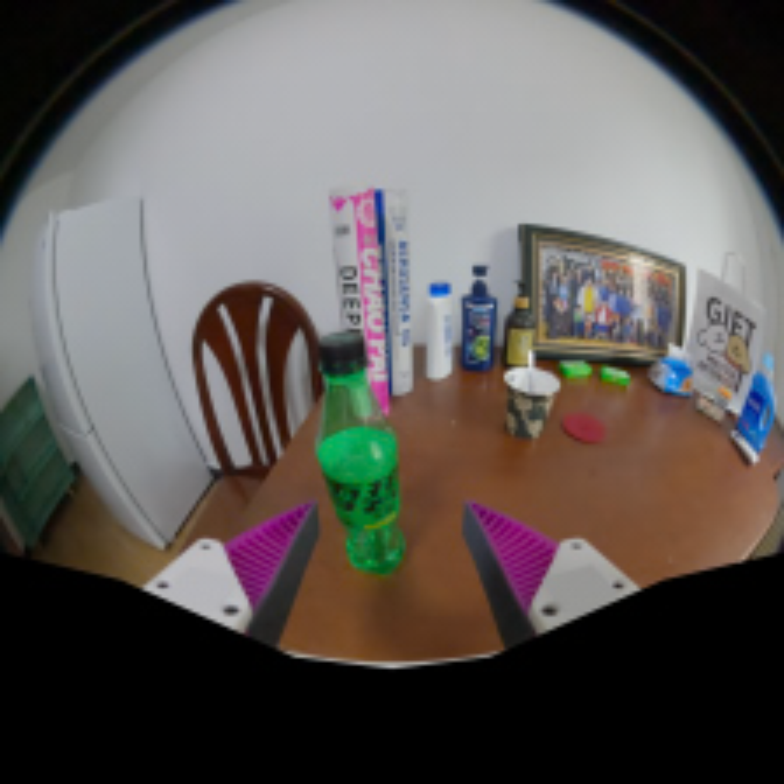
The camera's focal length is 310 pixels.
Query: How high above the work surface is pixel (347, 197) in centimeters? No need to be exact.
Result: 38
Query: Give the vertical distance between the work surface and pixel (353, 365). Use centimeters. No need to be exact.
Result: 23
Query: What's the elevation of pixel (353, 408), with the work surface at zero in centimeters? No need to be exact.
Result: 21
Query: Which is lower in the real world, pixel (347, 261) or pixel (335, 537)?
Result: pixel (335, 537)
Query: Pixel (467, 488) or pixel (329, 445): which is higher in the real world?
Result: pixel (329, 445)
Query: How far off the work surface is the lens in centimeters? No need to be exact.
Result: 31
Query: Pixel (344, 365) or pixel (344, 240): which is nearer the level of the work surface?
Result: pixel (344, 365)
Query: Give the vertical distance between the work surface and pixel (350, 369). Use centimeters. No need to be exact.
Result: 23
